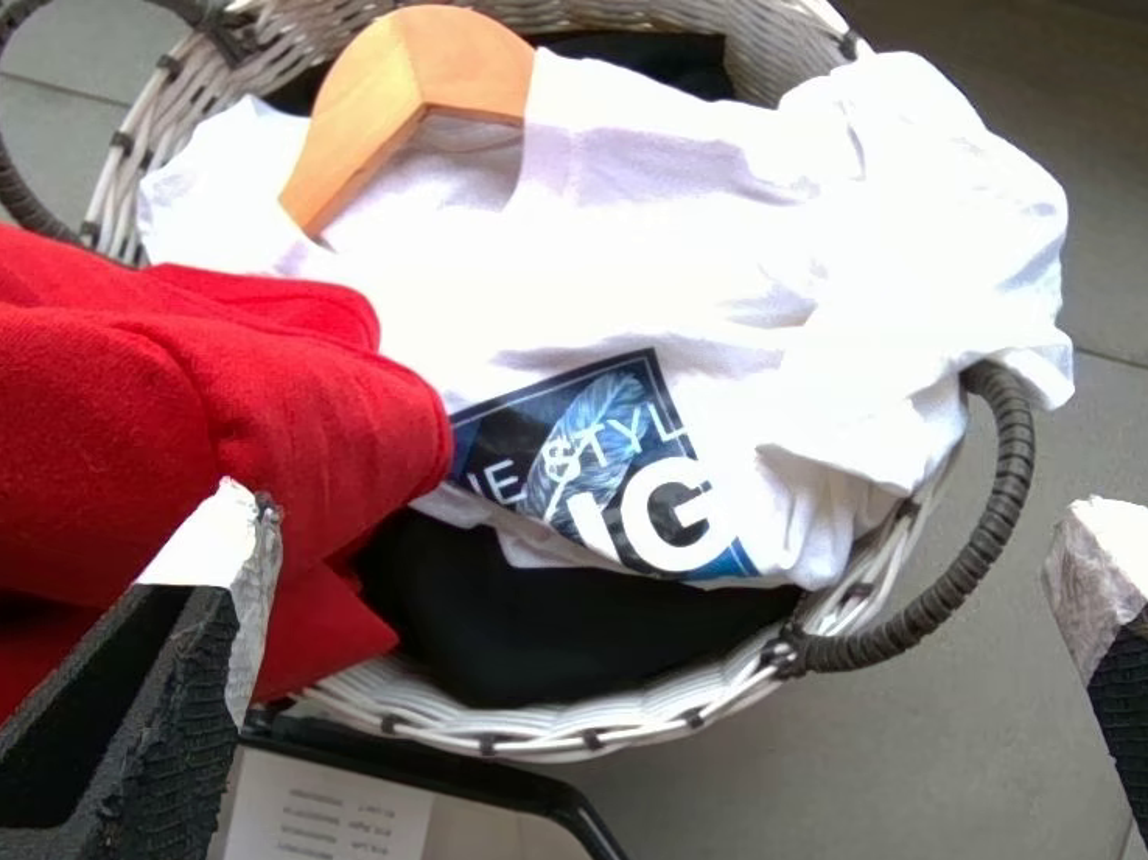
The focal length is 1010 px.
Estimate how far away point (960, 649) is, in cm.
76.5
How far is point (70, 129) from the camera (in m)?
0.776
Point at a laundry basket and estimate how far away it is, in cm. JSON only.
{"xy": [232, 52], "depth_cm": 44.7}
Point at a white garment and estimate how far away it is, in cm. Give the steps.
Location: (750, 262)
Endpoints: (602, 562), (608, 66)
Size in pixels = sqrt((608 - 602)^2 + (562 - 66)^2) = 496 px
True size ≈ 20.5 cm
Distance = focal length * true size / size in pixels = 1010 * 20.5 / 496 = 41.7 cm
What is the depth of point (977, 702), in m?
0.765
